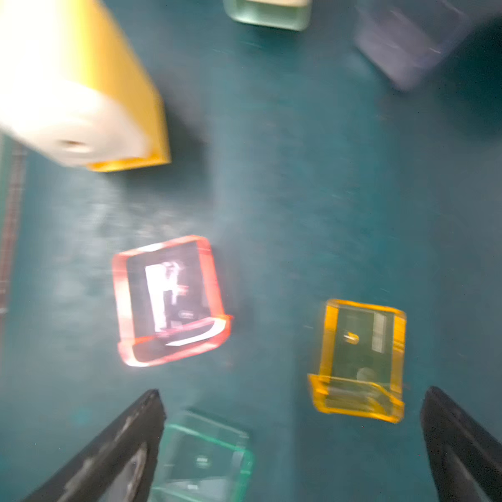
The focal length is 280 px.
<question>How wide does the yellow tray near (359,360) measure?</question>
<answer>About 5.9cm</answer>
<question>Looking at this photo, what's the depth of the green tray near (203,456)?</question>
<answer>About 18.1cm</answer>
